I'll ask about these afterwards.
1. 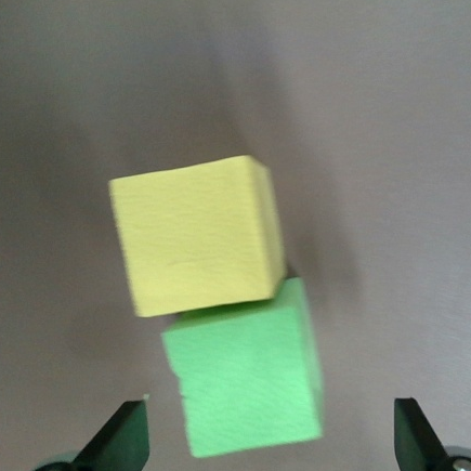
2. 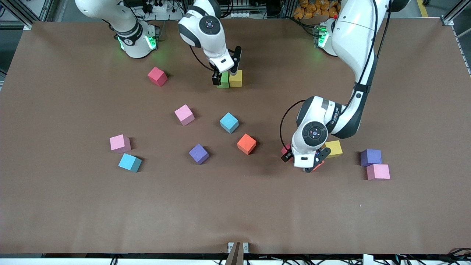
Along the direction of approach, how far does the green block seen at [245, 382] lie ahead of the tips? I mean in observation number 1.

1.5 centimeters

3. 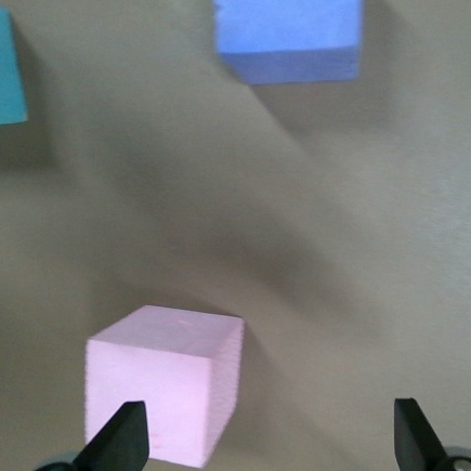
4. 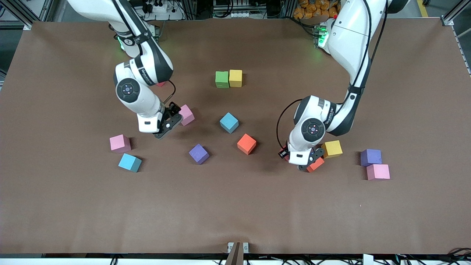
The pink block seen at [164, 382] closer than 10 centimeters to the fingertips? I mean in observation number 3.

yes

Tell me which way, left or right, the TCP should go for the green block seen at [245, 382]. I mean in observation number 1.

left

